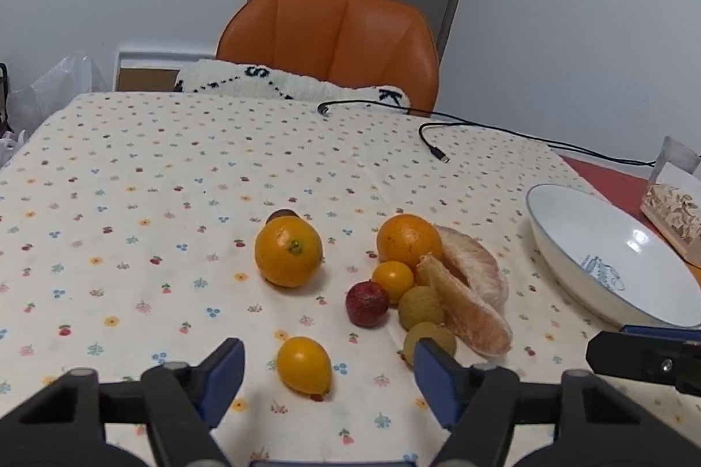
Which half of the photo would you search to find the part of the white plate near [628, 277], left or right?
right

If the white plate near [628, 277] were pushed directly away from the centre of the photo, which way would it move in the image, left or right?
right

